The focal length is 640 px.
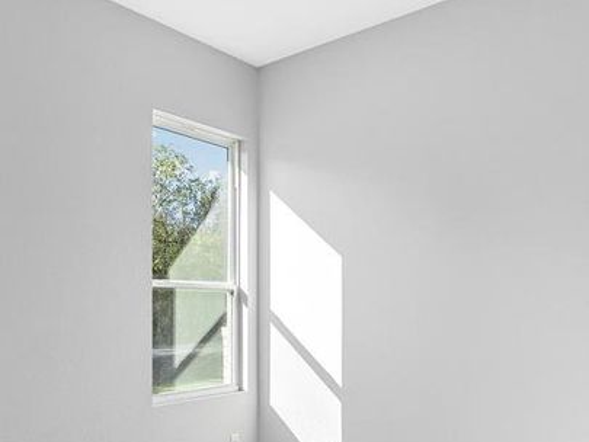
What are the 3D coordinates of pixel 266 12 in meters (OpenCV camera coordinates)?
(-0.18, -1.18, 3.81)

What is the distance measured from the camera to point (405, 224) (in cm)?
384

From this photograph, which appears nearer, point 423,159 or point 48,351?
point 48,351

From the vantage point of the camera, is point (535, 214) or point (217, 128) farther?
point (217, 128)

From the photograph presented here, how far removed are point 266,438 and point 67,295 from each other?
1872 mm

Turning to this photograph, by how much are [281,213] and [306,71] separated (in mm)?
939

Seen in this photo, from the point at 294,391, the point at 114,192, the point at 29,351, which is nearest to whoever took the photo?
the point at 29,351

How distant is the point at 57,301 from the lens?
314 centimetres

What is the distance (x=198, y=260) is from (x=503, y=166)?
1903 mm

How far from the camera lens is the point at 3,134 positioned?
2963 mm

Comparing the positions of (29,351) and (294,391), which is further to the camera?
(294,391)

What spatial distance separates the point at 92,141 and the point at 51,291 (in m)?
0.84

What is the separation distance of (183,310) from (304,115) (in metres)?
1.51

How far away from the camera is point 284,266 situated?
4355 millimetres

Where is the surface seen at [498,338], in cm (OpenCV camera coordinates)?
(105, 62, 345)

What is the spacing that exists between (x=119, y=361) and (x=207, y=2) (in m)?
2.06

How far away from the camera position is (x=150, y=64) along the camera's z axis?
3.82m

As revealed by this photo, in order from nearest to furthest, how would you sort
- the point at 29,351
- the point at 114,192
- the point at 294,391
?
1. the point at 29,351
2. the point at 114,192
3. the point at 294,391

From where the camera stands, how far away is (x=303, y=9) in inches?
149

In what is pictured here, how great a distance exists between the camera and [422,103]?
152 inches

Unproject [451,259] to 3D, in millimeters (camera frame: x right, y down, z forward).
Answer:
(850, 225, 3642)

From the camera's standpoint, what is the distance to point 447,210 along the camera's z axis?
370 centimetres

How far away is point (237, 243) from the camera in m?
4.46
